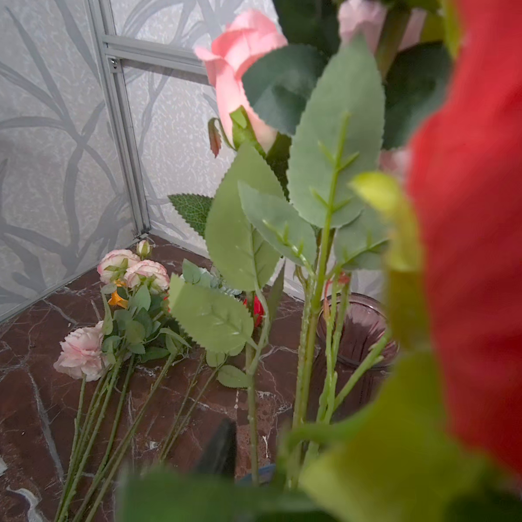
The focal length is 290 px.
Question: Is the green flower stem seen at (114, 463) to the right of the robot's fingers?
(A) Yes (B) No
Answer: B

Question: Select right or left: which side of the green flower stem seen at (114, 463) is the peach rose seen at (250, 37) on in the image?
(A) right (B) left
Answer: A

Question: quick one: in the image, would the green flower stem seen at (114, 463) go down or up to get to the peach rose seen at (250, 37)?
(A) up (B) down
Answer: A

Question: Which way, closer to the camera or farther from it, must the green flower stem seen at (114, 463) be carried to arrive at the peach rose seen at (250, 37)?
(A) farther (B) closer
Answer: B

